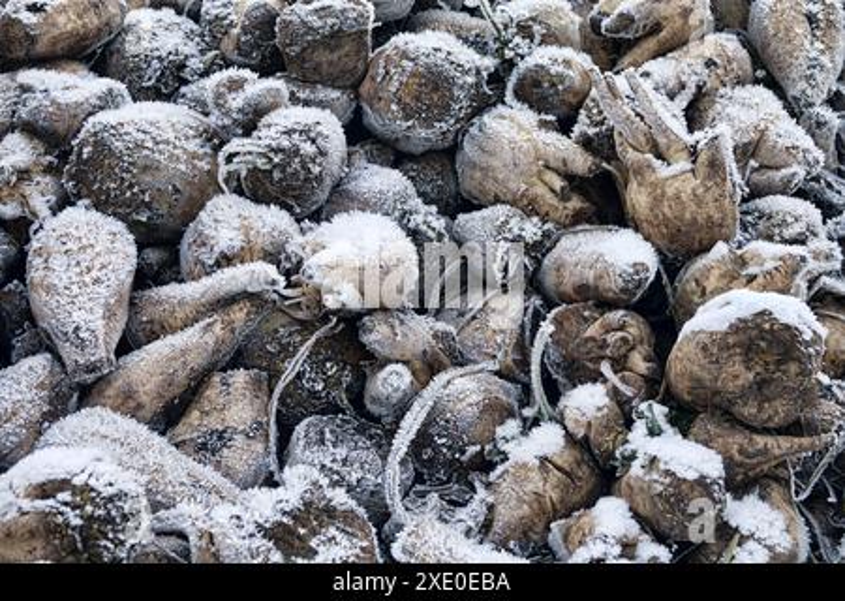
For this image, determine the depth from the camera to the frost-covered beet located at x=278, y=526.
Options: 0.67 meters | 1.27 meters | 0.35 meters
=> 1.27 meters
